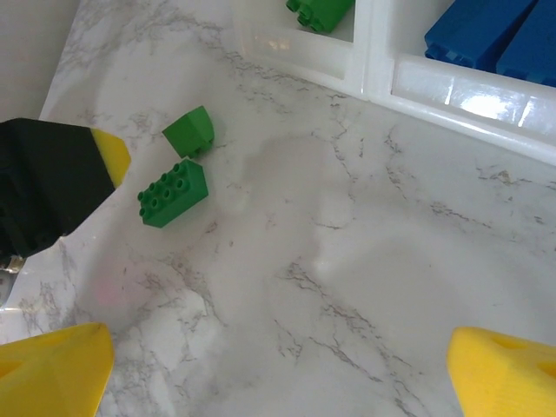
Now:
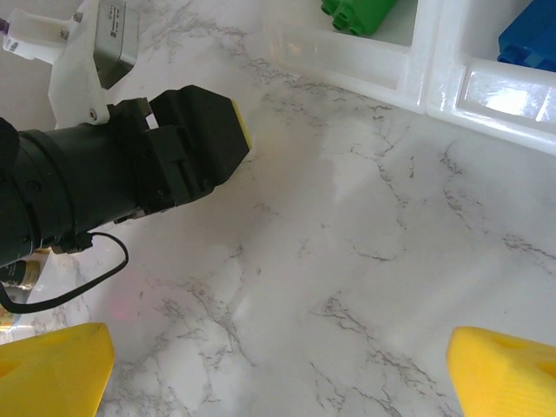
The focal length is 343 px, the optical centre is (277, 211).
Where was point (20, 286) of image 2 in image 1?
[7, 269]
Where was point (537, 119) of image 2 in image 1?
[447, 103]
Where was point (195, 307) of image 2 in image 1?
[174, 278]
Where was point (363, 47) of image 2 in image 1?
[317, 42]
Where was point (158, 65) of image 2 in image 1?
[140, 57]
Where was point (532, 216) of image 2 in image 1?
[454, 186]
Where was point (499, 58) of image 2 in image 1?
[425, 54]
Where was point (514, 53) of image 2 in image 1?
[437, 50]
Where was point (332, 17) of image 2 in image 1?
[297, 14]
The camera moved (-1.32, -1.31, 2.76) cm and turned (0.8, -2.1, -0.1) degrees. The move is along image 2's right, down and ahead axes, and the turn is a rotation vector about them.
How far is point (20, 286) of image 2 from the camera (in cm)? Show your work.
Same point in image 1: (7, 269)
Lens distortion: small
With the camera's turn undone = (7, 269) rotated by (-0.8, 2.1, 0.1) degrees = (26, 272)
Disparity in y = 272 - 286 = -14 px
Pixels from centre = 272 - 211 = 61 px
Depth = (focal length * move down - pixels from centre * move ahead) / disparity = (343 * (-1.31) - 61 * 2.76) / (-14) = (-449.33 - 168.36) / (-14) = -617.69 / (-14) = 44.1 cm
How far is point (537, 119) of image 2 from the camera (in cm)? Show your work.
Same point in image 1: (447, 103)
Lens distortion: small
With the camera's turn undone = (447, 103) rotated by (-0.8, 2.1, 0.1) degrees = (462, 107)
Disparity in x = 462 - 537 = -75 px
Pixels from centre = 462 - 277 = 185 px
Depth = (focal length * move right - pixels from centre * move ahead) / disparity = (343 * (-1.32) - 185 * 2.76) / (-75) = (-452.76 - 510.6) / (-75) = -963.36 / (-75) = 12.8 cm
